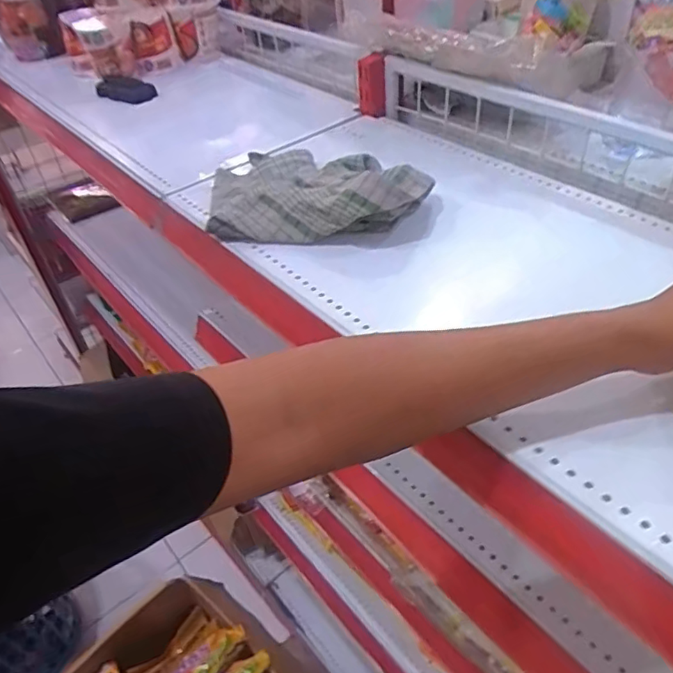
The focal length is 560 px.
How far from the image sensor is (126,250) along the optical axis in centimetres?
154.7

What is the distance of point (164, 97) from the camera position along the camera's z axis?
37.97 inches

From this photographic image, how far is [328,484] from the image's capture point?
0.780 meters

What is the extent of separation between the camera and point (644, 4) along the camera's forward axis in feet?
1.921

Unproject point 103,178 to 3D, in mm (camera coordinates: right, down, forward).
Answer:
(-344, -233, 824)

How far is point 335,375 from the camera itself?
0.319 meters

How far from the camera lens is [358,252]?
0.571 m

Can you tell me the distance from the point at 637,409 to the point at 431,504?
225 millimetres

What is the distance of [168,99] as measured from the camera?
38.47 inches

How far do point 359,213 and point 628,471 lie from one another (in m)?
0.331

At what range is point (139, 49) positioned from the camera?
101.4 cm

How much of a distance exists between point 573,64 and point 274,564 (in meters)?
1.246

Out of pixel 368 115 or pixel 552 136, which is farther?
pixel 368 115

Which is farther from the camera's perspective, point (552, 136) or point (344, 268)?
point (552, 136)

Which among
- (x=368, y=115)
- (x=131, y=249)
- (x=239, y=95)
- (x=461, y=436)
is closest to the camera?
(x=461, y=436)

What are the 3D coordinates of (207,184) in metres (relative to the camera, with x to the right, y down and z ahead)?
(-0.161, -0.190, 0.696)

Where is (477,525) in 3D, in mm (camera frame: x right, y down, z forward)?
(135, 182, 532)

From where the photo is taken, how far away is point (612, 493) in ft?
1.157

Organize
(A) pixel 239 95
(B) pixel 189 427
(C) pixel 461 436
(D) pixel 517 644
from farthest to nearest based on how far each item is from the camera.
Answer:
(A) pixel 239 95 → (D) pixel 517 644 → (C) pixel 461 436 → (B) pixel 189 427

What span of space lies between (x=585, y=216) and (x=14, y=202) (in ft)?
4.891

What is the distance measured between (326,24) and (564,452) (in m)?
0.988

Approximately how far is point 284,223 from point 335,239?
5.5cm

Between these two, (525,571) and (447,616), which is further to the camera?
(447,616)
